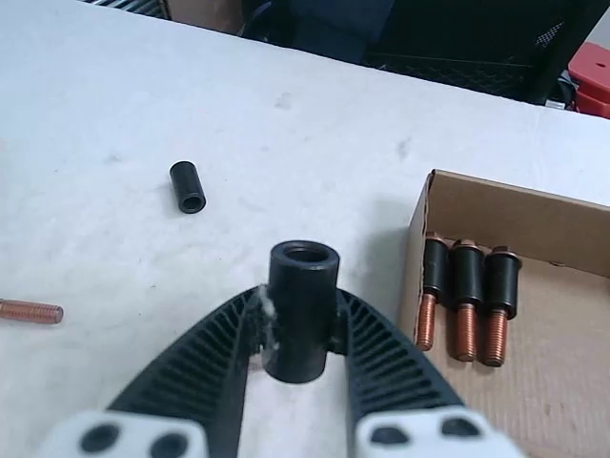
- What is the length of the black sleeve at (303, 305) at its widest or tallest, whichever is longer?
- 4.3 cm
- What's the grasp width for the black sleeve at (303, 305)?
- 2.2 cm
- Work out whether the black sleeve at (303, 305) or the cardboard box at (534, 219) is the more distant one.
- the cardboard box
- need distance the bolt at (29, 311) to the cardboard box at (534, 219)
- 27.9 cm
